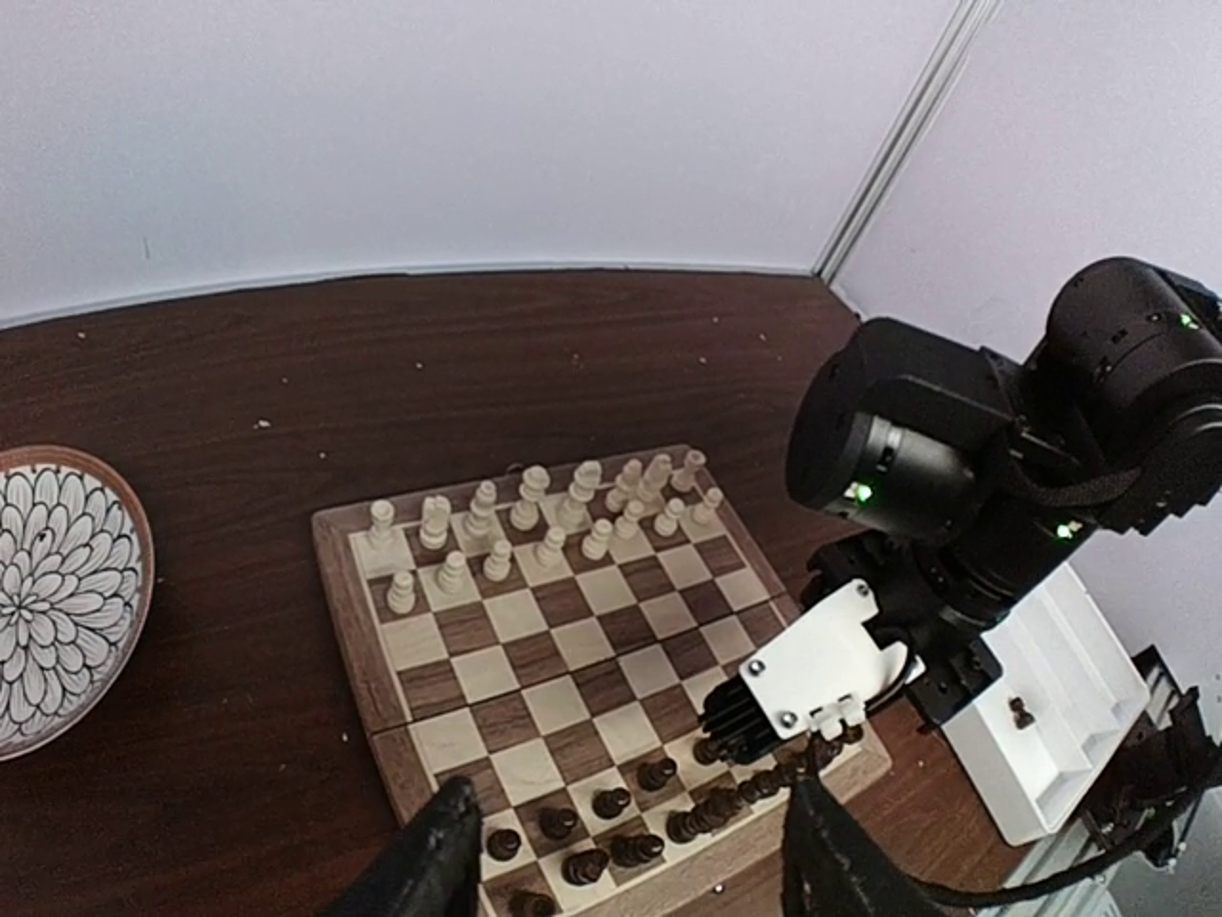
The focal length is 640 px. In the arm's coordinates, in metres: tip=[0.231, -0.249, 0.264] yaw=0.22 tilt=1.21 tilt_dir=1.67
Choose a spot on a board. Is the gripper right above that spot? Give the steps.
Board: pixel (548, 679)
Where the gripper would land: (472, 915)
Error right in the picture ≈ 0.025 m
Error up in the picture ≈ 0.132 m
Picture right, in the arm's axes = (cos(yaw), sin(yaw)) = (cos(0.22), sin(0.22)) = (0.976, 0.218)
Picture up, in the arm's axes = (-sin(yaw), cos(yaw)) = (-0.218, 0.976)
Move = error right · picture right + error up · picture up = 0.025 · (0.976, 0.218) + 0.132 · (-0.218, 0.976) = (-0.004, 0.134) m
Goal = tip + move = (0.231, -0.249) + (-0.004, 0.134) = (0.227, -0.115) m
Length of the move = √((-0.004)² + 0.134²) = 0.134 m
Lined up (within 0.02 m)? 0.134 ≥ 0.02, so no
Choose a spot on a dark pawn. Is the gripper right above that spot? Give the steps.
Dark pawn: pixel (583, 868)
Where the gripper would land: (472, 915)
Error right in the picture ≈ 0.048 m
Error up in the picture ≈ 0.027 m
Picture right, in the arm's axes = (cos(yaw), sin(yaw)) = (cos(0.22), sin(0.22)) = (0.976, 0.218)
Picture up, in the arm's axes = (-sin(yaw), cos(yaw)) = (-0.218, 0.976)
Move = error right · picture right + error up · picture up = 0.048 · (0.976, 0.218) + 0.027 · (-0.218, 0.976) = (0.041, 0.037) m
Goal = tip + move = (0.231, -0.249) + (0.041, 0.037) = (0.272, -0.212) m
Length of the move = √(0.041² + 0.037²) = 0.055 m
Lined up (within 0.02 m)? 0.055 ≥ 0.02, so no
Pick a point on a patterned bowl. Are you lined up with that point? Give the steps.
Patterned bowl: pixel (73, 526)
Where the gripper would land: (472, 915)
Error right in the picture ≈ -0.291 m
Error up in the picture ≈ 0.156 m
Picture right, in the arm's axes = (cos(yaw), sin(yaw)) = (cos(0.22), sin(0.22)) = (0.976, 0.218)
Picture up, in the arm's axes = (-sin(yaw), cos(yaw)) = (-0.218, 0.976)
Move = error right · picture right + error up · picture up = -0.291 · (0.976, 0.218) + 0.156 · (-0.218, 0.976) = (-0.318, 0.089) m
Goal = tip + move = (0.231, -0.249) + (-0.318, 0.089) = (-0.087, -0.160) m
Length of the move = √((-0.318)² + 0.089²) = 0.330 m
Lined up (within 0.02 m)? 0.330 ≥ 0.02, so no
